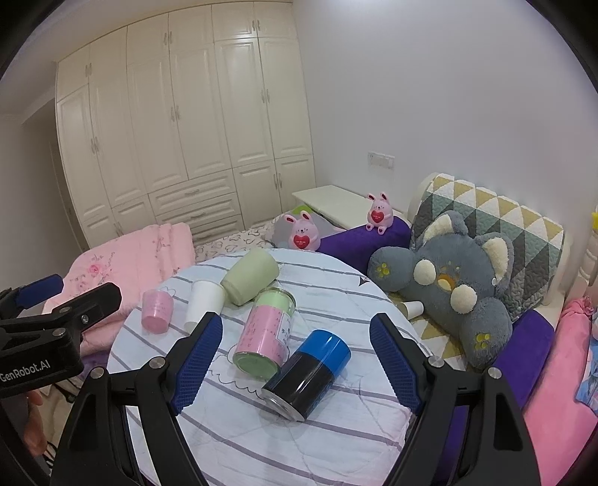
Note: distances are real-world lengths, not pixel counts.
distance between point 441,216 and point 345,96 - 1.18 m
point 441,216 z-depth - 0.73 m
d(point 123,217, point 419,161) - 2.30 m
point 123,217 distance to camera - 1.63 m
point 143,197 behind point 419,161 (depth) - 0.63 m
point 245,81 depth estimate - 1.54 m
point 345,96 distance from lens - 1.34 m
